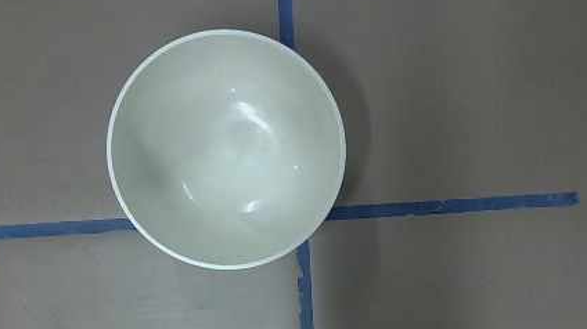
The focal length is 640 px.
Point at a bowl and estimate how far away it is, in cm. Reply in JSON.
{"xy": [226, 134], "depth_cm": 46.7}
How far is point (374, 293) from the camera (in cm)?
47.9
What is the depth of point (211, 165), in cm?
46.9
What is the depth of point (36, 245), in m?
0.474
